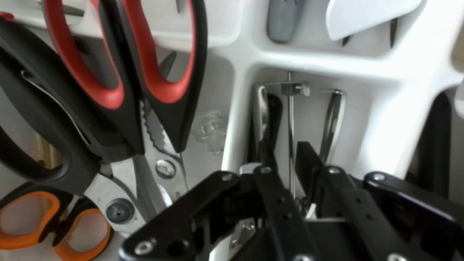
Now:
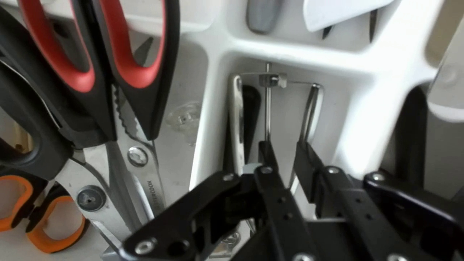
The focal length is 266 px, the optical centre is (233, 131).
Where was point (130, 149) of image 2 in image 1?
[158, 162]
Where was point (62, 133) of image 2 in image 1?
[90, 149]
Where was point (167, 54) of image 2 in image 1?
[196, 70]
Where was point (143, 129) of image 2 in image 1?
[172, 142]
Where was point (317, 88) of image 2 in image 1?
[339, 95]
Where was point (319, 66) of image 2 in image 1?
[345, 74]
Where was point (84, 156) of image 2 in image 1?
[112, 170]
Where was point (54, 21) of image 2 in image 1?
[76, 39]
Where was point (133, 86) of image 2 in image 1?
[163, 101]
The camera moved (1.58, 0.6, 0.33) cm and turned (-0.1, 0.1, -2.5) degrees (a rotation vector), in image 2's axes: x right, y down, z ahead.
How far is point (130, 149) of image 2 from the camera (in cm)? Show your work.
In image 1: (158, 162)
Lens distortion: small
With the camera's turn undone = (158, 162) rotated by (0.1, -0.1, 2.5) degrees = (156, 158)
Disparity in x = 156 − 130 = 26 px
Pixels from centre = 156 − 233 = -77 px
Depth = (focal length × move right − pixels from centre × move ahead) / disparity = (266 × 1.58 − (-77) × 0.33) / 26 = (420.28 − (-25.41)) / 26 = 445.69 / 26 = 17.1 cm
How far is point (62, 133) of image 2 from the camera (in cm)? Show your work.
In image 1: (90, 149)
Lens distortion: small
With the camera's turn undone = (90, 149) rotated by (0.1, -0.1, 2.5) degrees = (89, 142)
Disparity in x = 89 − 62 = 27 px
Pixels from centre = 89 − 233 = -144 px
Depth = (focal length × move right − pixels from centre × move ahead) / disparity = (266 × 1.58 − (-144) × 0.33) / 27 = (420.28 − (-47.52)) / 27 = 467.8 / 27 = 17.3 cm
